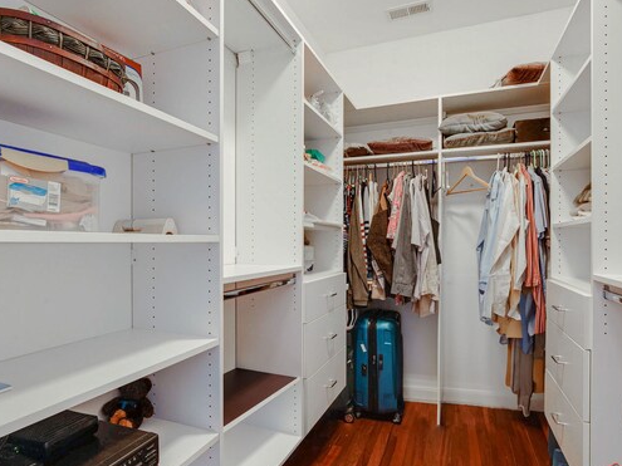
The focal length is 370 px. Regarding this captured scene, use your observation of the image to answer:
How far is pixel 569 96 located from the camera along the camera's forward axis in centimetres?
180

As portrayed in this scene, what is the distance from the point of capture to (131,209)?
1.23 m

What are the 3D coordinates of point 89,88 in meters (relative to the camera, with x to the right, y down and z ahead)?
(-0.43, -0.28, 0.73)

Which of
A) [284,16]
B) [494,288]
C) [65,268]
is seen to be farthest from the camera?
[494,288]

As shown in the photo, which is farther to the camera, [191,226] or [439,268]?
[439,268]

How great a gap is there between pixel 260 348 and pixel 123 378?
39.8 inches

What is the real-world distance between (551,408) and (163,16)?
2.33 m

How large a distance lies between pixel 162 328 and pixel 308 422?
0.93 metres

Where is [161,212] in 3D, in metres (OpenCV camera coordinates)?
(-0.48, -0.06, 1.19)

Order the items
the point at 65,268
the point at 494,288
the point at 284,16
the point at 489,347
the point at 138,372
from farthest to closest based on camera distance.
the point at 489,347
the point at 494,288
the point at 284,16
the point at 65,268
the point at 138,372

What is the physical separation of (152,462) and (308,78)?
6.34ft

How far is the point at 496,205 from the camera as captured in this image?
2304 mm

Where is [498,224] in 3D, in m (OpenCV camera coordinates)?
(1.13, -0.05, 2.27)

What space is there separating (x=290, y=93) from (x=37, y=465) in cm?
155

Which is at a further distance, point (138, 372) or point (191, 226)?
point (191, 226)

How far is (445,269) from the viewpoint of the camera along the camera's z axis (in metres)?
2.75

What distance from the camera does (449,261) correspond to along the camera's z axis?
9.02 feet

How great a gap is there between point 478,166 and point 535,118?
444mm

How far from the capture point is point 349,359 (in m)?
2.59

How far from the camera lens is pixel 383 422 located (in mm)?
2426

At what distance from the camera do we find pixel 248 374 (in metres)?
1.72

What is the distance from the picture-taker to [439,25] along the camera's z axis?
267 cm

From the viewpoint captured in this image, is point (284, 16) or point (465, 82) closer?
point (284, 16)
